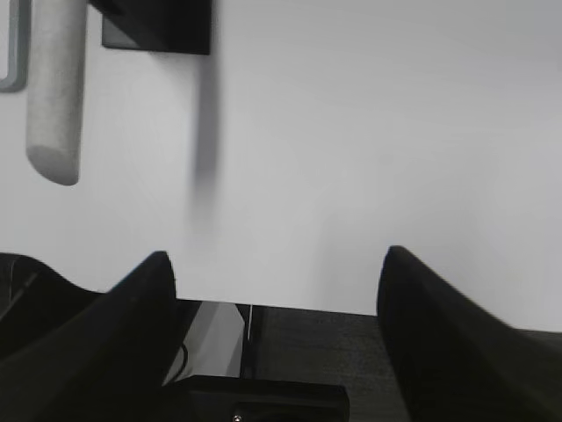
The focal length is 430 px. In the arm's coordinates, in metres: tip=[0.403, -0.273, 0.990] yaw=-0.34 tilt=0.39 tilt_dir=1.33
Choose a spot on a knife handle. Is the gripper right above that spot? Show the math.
Knife handle: pixel (54, 98)
Where the gripper would land: (284, 218)
Offset right in the picture ≈ -0.091 m
Offset up in the picture ≈ 0.063 m
Picture right, in the arm's axes = (cos(yaw), sin(yaw)) = (cos(-0.34), sin(-0.34)) = (0.943, -0.333)
Picture up, in the arm's axes = (-sin(yaw), cos(yaw)) = (0.333, 0.943)
Move = offset right × picture right + offset up × picture up = -0.091 × (0.943, -0.333) + 0.063 × (0.333, 0.943) = (-0.065, 0.090) m
New position = tip + move = (0.403, -0.273) + (-0.065, 0.090) = (0.338, -0.183) m
Length of the move = √((-0.065)² + 0.090²) = 0.111 m
Lined up (within 0.02 m)? 0.111 ≥ 0.02, so no
